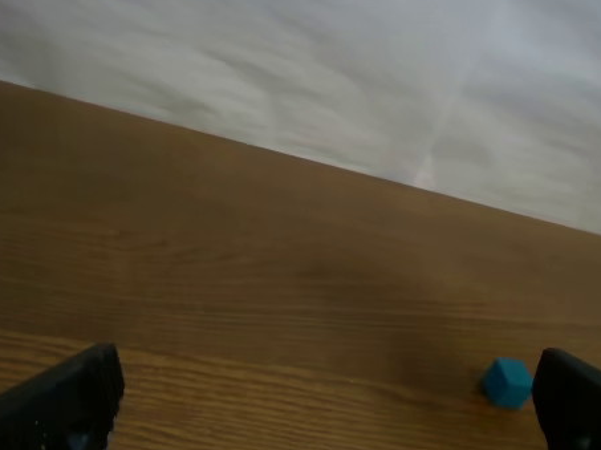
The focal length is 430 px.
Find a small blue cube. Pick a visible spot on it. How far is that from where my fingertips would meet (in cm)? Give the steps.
Where the fingertips would meet: pixel (323, 374), depth ≈ 9.6 cm
Small blue cube: pixel (507, 381), depth ≈ 33.5 cm
Forward = object depth - fingertip depth = 33.5 - 9.6 = 23.9 cm
Right of the fingertips ≈ 14.5 cm
Down from the fingertips ≈ 9.5 cm
Distance = √(forward² + right² + down²) = √(23.9² + 14.5² + 9.5²) = 29.5 cm
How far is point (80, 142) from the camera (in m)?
0.48
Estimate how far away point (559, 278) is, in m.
0.57
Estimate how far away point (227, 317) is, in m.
0.33
